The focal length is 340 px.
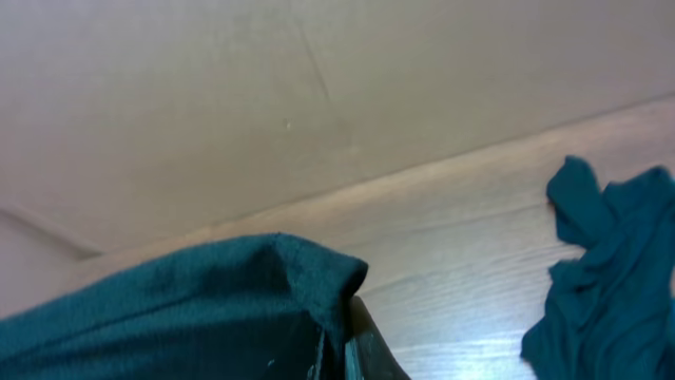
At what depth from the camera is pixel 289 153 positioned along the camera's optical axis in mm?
738

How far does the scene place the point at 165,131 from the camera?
68.2cm

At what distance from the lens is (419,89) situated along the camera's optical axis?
2.061 ft

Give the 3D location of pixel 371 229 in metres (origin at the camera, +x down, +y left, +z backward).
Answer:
(0.085, -0.077, -0.705)

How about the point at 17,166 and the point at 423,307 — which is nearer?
the point at 423,307

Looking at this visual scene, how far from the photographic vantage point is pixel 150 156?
0.731 meters

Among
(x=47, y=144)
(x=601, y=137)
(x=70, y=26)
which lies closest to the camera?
(x=70, y=26)

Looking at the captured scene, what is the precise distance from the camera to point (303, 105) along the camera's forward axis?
0.651 meters

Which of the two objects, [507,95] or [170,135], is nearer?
[507,95]

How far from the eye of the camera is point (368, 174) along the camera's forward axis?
788 millimetres

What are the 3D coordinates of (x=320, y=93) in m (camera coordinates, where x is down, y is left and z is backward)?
(-0.175, 0.027, -0.633)

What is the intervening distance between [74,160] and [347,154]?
591mm

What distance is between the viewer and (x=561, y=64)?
1.955ft

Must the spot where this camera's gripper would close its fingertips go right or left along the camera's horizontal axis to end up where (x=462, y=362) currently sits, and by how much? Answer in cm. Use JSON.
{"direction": "right", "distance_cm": 18.7}

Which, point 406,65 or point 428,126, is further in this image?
point 428,126

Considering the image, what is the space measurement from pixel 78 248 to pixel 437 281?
1026mm

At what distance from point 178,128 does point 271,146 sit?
0.606ft

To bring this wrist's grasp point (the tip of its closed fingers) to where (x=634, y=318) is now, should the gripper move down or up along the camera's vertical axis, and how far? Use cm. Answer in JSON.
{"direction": "down", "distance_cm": 12.2}

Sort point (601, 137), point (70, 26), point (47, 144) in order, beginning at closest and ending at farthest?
point (70, 26) → point (601, 137) → point (47, 144)

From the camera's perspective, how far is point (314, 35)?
0.554 meters

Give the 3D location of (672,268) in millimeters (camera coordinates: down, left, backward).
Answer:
(102, -429, -431)

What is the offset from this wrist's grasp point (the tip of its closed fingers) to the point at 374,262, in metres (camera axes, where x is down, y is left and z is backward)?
(0.106, -0.077, -0.559)

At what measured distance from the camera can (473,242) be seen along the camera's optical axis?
0.602 metres

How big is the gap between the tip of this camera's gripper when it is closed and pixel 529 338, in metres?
0.500

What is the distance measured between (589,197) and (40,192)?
1.129m

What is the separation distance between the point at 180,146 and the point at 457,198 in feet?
1.879

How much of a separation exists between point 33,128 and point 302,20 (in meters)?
0.575
